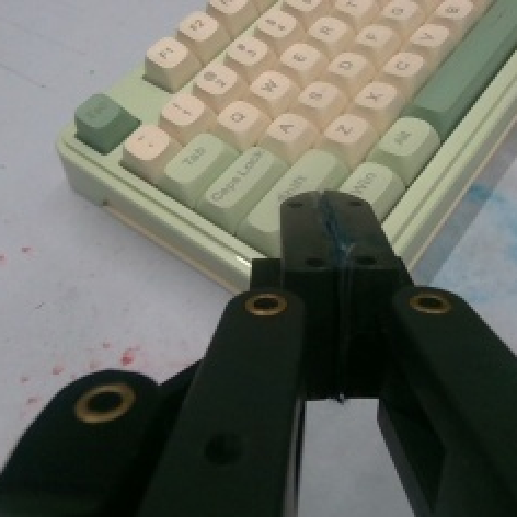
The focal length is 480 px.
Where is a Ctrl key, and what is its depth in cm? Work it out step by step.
Pixel: (106, 123)
Edges: (82, 141), (118, 106)
Span in pixels = √((118 − 82)² + (141 − 106)²) = 50 px
Actual span ≈ 2.0 cm
Distance from the camera = focal length × actual span ÷ span in pixels = 480 × 2.0 ÷ 50 = 19.2 cm
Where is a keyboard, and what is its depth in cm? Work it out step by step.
Pixel: (290, 97)
Edges: (58, 145), (498, 145)
Span in pixels = 498 − 58 = 440 px
Actual span ≈ 17.0 cm
Distance from the camera = focal length × actual span ÷ span in pixels = 480 × 17.0 ÷ 440 = 18.5 cm
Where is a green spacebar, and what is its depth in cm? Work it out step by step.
Pixel: (454, 86)
Edges: (460, 43), (496, 72)
Span in pixels = √((496 − 460)² + (72 − 43)²) = 46 px
Actual span ≈ 1.7 cm
Distance from the camera = focal length × actual span ÷ span in pixels = 480 × 1.7 ÷ 46 = 17.7 cm
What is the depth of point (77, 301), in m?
0.182
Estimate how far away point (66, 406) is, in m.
0.061
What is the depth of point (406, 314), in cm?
7.6
